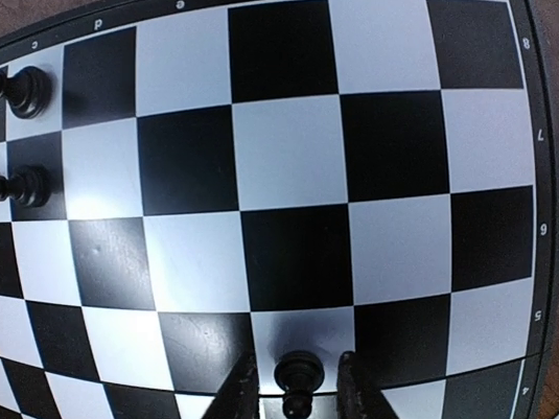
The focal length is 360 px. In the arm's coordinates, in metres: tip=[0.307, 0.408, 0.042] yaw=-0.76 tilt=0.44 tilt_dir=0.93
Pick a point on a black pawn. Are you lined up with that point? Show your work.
Black pawn: at (300, 372)
Going straight down, the gripper lands at: (298, 363)
Gap right in the image ≈ 0.001 m
Gap up in the image ≈ -0.004 m
Image right, in the arm's axes = (cos(yaw), sin(yaw)) = (cos(-0.76), sin(-0.76)) = (0.725, -0.689)
Image up, in the arm's axes = (-sin(yaw), cos(yaw)) = (0.689, 0.725)
Move = gap right × image right + gap up × image up = 0.001 × (0.725, -0.689) + (-0.004) × (0.689, 0.725) = (-0.002, -0.004) m
Target = tip + move = (0.307, 0.408) + (-0.002, -0.004) = (0.305, 0.404) m
Length of the move = √((-0.002)² + (-0.004)²) = 0.004 m
Lined up (within 0.02 m)? 0.004 < 0.02, so yes
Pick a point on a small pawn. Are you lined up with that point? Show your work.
Small pawn: at (28, 90)
Going straight down, the gripper lands at: (298, 363)
Gap right in the image ≈ -0.092 m
Gap up in the image ≈ 0.087 m
Image right, in the arm's axes = (cos(yaw), sin(yaw)) = (cos(-0.76), sin(-0.76)) = (0.725, -0.689)
Image up, in the arm's axes = (-sin(yaw), cos(yaw)) = (0.689, 0.725)
Move = gap right × image right + gap up × image up = -0.092 × (0.725, -0.689) + 0.087 × (0.689, 0.725) = (-0.007, 0.126) m
Target = tip + move = (0.307, 0.408) + (-0.007, 0.126) = (0.300, 0.534) m
Length of the move = √((-0.007)² + 0.126²) = 0.126 m
Lined up (within 0.02 m)? 0.126 ≥ 0.02, so no
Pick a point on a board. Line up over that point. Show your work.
Board: at (295, 156)
Going straight down, the gripper lands at: (298, 363)
Gap right in the image ≈ 0.000 m
Gap up in the image ≈ 0.061 m
Image right, in the arm's axes = (cos(yaw), sin(yaw)) = (cos(-0.76), sin(-0.76)) = (0.725, -0.689)
Image up, in the arm's axes = (-sin(yaw), cos(yaw)) = (0.689, 0.725)
Move = gap right × image right + gap up × image up = 0.000 × (0.725, -0.689) + 0.061 × (0.689, 0.725) = (0.042, 0.044) m
Target = tip + move = (0.307, 0.408) + (0.042, 0.044) = (0.349, 0.452) m
Length of the move = √(0.042² + 0.044²) = 0.061 m
Already lined up (within 0.02 m)? 0.061 ≥ 0.02, so no
